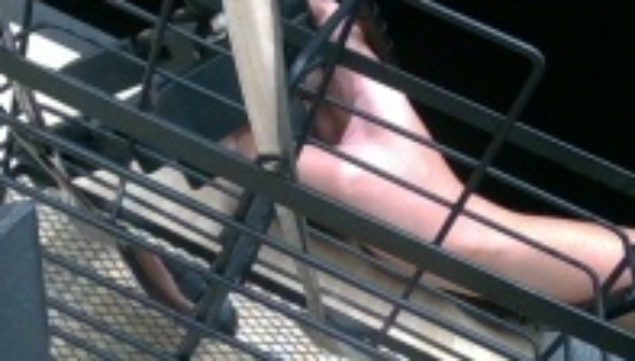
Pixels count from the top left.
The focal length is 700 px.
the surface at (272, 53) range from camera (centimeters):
11.5
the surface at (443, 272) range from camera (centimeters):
14.4
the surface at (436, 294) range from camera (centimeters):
32.4
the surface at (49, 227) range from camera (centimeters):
28.9
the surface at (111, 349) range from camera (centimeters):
24.9
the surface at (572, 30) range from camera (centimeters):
113.9
